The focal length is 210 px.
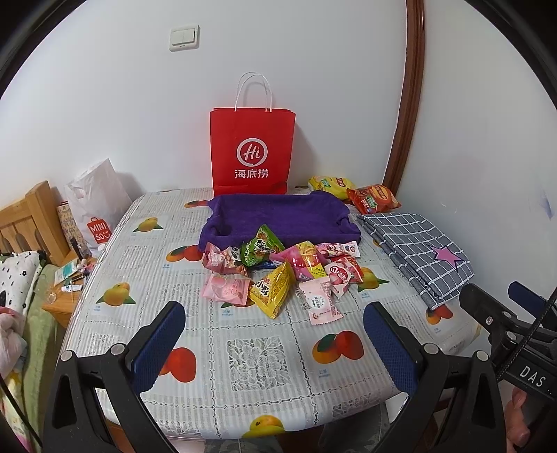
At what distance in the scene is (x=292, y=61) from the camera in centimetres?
48.2

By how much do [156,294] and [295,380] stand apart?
273 mm

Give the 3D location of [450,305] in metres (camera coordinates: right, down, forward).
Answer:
(0.390, 0.139, 0.341)

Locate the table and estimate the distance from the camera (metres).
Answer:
(264, 362), 0.260 metres

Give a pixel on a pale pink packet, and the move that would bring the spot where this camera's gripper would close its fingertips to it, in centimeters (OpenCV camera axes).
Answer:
(322, 303), offset (7.5, 6.1, 19.3)

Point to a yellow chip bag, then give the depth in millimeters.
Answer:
(329,184), 682 millimeters

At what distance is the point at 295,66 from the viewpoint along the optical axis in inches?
19.50

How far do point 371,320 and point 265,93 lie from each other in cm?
67.6

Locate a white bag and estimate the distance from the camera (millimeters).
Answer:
[95,205], 488 millimeters

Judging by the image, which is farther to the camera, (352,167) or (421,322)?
(352,167)

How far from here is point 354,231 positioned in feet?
1.549

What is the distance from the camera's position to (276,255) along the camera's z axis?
37.0 centimetres

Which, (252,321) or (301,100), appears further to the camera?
(301,100)

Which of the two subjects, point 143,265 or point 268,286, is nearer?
point 268,286

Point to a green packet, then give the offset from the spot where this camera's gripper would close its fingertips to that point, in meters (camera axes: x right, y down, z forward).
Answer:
(261,245), offset (-0.023, -0.030, 0.246)

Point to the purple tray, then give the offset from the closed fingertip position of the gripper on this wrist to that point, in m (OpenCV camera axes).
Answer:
(278, 212), offset (0.011, -0.118, 0.457)

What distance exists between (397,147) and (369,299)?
682mm

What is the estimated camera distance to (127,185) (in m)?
0.629

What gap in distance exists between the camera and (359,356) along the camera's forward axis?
27.0 cm

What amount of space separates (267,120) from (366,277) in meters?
0.456

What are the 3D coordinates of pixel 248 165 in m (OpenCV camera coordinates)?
(-0.073, -0.219, 0.576)

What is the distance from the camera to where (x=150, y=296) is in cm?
33.0

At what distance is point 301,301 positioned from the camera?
357mm
